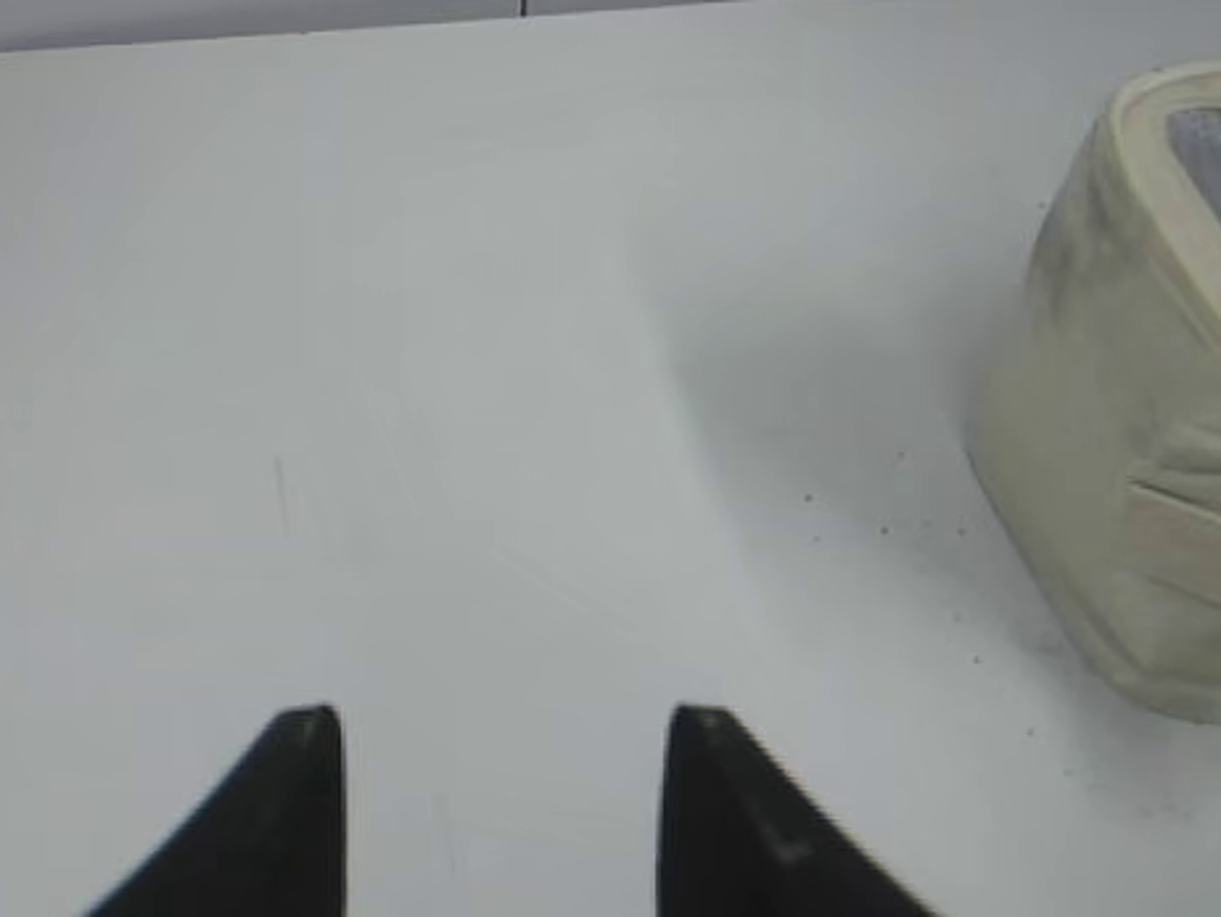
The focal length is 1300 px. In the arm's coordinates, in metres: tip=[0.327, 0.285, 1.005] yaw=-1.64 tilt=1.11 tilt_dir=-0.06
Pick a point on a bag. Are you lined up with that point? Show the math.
Bag: at (1172, 426)
Going straight down, the gripper lands: below the image
Error right in the image ≈ 0.174 m
Error up in the image ≈ 0.180 m
Image right, in the arm's axes = (cos(yaw), sin(yaw)) = (cos(-1.64), sin(-1.64)) = (-0.069, -0.998)
Image up, in the arm's axes = (-sin(yaw), cos(yaw)) = (0.998, -0.069)
Move = error right × image right + error up × image up = 0.174 × (-0.069, -0.998) + 0.180 × (0.998, -0.069) = (0.168, -0.186) m
Target = tip + move = (0.327, 0.285) + (0.168, -0.186) = (0.495, 0.099) m
Length of the move = √(0.168² + (-0.186)²) = 0.251 m
Lined up (within 0.02 m)? 0.251 ≥ 0.02, so no
